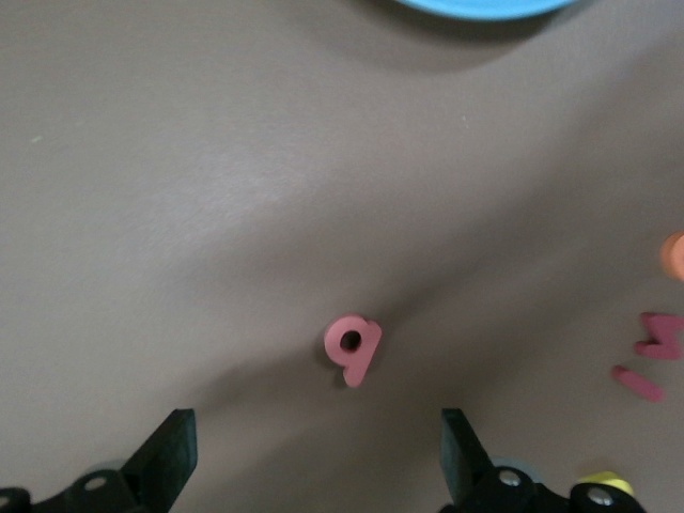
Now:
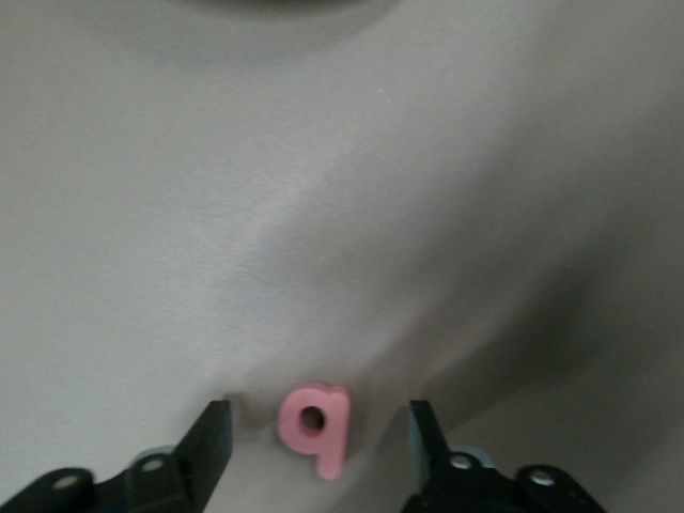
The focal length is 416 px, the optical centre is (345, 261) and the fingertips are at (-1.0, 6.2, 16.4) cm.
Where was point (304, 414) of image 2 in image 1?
[347, 335]
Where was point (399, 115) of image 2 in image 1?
[470, 140]
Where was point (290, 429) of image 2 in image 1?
[332, 343]
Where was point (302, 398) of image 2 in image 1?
[348, 323]
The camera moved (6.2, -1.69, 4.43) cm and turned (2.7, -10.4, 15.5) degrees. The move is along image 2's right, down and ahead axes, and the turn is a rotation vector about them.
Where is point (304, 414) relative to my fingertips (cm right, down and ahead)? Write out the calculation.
In image 1: (347, 335)
Lens distortion: small
Without the rotation = (347, 335) rotated by (-2.7, 10.4, -15.5) degrees = (446, 343)
Disparity in x = 446 − 304 = 142 px
Pixels from centre = 446 − 345 = 101 px
Depth = (focal length × move right − pixels from centre × move ahead) / disparity = (416 × 6.2 − 101 × 4.43) / 142 = (2579.2 − 447.43) / 142 = 2131.77 / 142 = 15.0 cm
Right of the camera = (x − centre x) × depth / focal length = (304 − 345) × 15.0 / 416 = -1.5 cm
Down from the camera = (y − centre y) × depth / focal length = (414 − 261) × 15.0 / 416 = 5.5 cm
From the fingertips = (right, down, depth) − fingertips = (-1.5, 5.5, 15.0) − (-1.0, 6.2, 16.4) = (-0.5, -0.7, -1.4) cm
Between the fingers? yes
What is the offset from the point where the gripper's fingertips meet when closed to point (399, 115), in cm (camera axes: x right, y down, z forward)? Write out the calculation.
In image 1: (470, 140)
Lens distortion: small
Without the rotation = (470, 140) rotated by (-2.7, 10.4, -15.5) degrees = (517, 113)
Disparity in x = 517 − 399 = 118 px
Pixels from centre = 517 − 345 = 172 px
Depth = (focal length × move right − pixels from centre × move ahead) / disparity = (416 × 6.2 − 172 × 4.43) / 118 = (2579.2 − 761.96) / 118 = 1817.24 / 118 = 15.4 cm
Right of the camera = (x − centre x) × depth / focal length = (399 − 345) × 15.4 / 416 = 2.0 cm
Down from the camera = (y − centre y) × depth / focal length = (115 − 261) × 15.4 / 416 = -5.4 cm
From the fingertips = (right, down, depth) − fingertips = (2.0, -5.4, 15.4) − (-1.0, 6.2, 16.4) = (3.0, -11.6, -1.0) cm
Between the fingers? no
